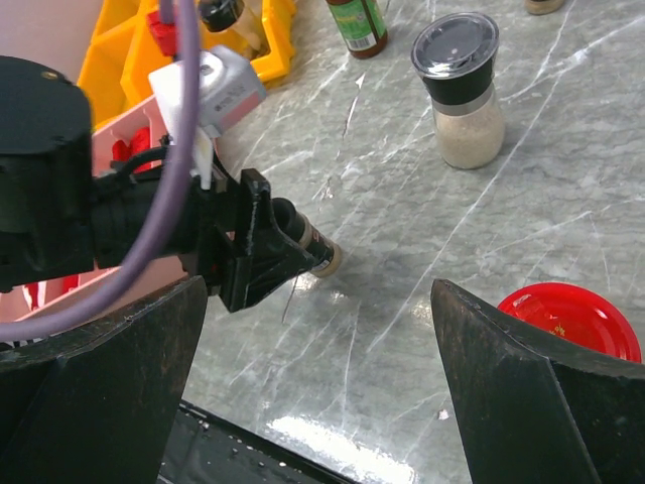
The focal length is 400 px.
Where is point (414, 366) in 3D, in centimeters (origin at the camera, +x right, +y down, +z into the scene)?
(7.3, 10.9, 34.1)

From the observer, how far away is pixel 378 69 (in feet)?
1.60

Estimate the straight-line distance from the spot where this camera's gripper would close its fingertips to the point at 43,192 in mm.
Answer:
124

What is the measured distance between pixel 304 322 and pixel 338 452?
0.398ft

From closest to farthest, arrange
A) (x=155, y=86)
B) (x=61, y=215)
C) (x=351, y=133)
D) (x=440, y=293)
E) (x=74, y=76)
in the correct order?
(x=440, y=293) < (x=61, y=215) < (x=155, y=86) < (x=351, y=133) < (x=74, y=76)

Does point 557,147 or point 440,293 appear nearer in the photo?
point 440,293

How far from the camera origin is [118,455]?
0.09 meters

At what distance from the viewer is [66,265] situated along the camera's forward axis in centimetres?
21.0

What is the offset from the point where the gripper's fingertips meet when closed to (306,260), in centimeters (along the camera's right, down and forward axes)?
(-1.3, -0.2, 16.9)

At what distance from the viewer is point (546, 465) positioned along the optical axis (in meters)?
0.07

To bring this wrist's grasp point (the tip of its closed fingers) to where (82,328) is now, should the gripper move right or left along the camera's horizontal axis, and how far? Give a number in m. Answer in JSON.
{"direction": "left", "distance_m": 0.055}

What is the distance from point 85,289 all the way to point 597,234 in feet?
1.66

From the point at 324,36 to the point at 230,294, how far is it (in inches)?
17.08

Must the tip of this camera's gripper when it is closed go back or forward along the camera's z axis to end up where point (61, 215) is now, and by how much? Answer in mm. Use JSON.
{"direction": "forward", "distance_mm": 36}

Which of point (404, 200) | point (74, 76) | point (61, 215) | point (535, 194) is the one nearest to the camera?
point (61, 215)

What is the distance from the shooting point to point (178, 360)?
126mm

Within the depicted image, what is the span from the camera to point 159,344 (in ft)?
0.37

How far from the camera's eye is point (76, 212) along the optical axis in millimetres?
191

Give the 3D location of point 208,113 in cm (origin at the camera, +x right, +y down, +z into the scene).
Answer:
(-6.6, -6.9, 21.4)

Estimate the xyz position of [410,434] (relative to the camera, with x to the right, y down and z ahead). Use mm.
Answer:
(66, 159, 323)

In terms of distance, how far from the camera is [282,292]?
42.3 cm

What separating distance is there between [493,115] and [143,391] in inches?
13.17

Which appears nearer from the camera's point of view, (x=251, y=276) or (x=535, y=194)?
(x=251, y=276)

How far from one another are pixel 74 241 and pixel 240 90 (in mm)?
119

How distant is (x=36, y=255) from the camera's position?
198 millimetres

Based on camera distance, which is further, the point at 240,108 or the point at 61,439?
the point at 240,108

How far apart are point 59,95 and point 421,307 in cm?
30.1
